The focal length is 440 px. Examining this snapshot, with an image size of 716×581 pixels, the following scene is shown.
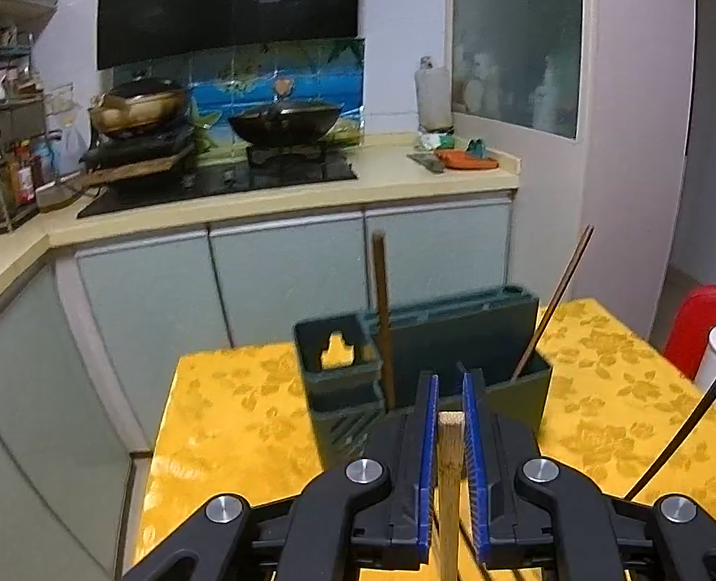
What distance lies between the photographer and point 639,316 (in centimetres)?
97.0

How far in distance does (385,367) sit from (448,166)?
92.0cm

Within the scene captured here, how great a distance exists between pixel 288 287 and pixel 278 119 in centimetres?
40.7

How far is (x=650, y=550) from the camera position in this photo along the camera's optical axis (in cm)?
5.5

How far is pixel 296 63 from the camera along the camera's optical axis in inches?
52.45

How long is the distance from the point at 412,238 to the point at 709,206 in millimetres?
1710

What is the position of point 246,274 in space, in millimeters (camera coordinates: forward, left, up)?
(1034, 267, 37)

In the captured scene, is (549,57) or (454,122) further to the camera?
(454,122)

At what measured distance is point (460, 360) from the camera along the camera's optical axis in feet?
1.235

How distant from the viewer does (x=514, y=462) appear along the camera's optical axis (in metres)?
0.082

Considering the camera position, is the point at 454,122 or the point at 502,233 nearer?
the point at 502,233

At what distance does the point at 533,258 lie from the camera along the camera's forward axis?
1.018 meters

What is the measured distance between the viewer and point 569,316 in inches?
24.94

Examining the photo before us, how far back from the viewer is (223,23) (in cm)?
112.6

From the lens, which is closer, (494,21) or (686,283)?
(494,21)

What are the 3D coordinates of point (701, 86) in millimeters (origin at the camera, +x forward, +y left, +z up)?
(1512, -1624, 1016)

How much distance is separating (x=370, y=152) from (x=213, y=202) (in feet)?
1.970

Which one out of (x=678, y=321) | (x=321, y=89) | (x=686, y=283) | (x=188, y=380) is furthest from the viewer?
(x=686, y=283)

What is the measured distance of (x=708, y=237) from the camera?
170.3 cm

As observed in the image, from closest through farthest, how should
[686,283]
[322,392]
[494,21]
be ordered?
[322,392] → [494,21] → [686,283]

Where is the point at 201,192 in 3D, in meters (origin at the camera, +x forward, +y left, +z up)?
(1.021, 0.387, 0.230)

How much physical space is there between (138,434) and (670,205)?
1.579 meters

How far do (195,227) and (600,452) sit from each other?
90.3 centimetres
